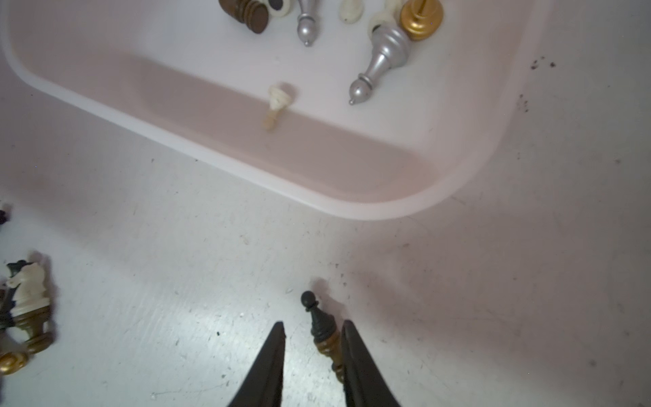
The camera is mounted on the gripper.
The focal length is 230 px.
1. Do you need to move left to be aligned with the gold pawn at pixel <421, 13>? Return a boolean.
false
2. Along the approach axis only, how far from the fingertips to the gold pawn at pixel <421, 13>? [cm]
11.0
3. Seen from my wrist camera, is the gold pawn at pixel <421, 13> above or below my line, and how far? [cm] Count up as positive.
12.2
